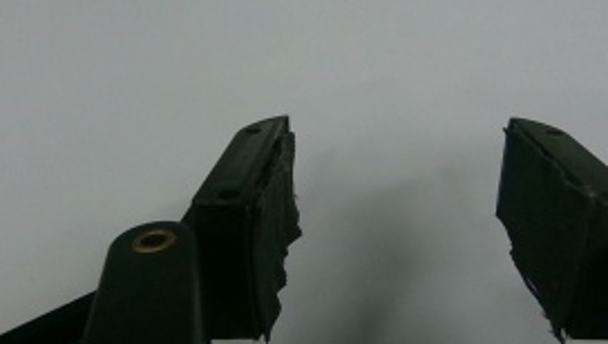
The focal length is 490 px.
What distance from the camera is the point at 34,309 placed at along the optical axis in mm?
143

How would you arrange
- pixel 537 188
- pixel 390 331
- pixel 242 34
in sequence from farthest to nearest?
pixel 242 34 → pixel 390 331 → pixel 537 188

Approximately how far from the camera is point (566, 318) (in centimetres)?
7.6

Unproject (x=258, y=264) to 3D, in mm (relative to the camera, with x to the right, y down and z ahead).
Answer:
(-7, 14, 78)

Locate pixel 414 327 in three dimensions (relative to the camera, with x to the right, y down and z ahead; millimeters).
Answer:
(29, 40, 126)

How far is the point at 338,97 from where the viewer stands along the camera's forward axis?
0.536 ft

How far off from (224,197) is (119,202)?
89mm

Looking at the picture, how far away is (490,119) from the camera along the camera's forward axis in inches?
5.96

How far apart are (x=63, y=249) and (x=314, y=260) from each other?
0.242 feet

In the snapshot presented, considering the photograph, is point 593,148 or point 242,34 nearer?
point 593,148

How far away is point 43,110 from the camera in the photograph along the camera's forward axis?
0.579ft

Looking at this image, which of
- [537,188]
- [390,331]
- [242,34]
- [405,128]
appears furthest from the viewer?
[242,34]

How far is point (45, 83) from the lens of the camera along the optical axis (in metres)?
0.183

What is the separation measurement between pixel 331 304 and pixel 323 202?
0.030 metres

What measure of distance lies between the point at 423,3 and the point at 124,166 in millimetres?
122

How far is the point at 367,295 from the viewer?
0.132 metres

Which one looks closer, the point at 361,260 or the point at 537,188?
the point at 537,188

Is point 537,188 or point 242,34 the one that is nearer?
point 537,188

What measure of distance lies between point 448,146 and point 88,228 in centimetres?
11.2

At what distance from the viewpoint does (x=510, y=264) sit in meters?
0.130

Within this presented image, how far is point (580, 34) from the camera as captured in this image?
163 mm

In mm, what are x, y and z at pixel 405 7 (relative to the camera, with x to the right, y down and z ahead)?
(39, -63, 179)

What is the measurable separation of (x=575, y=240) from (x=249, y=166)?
54 millimetres
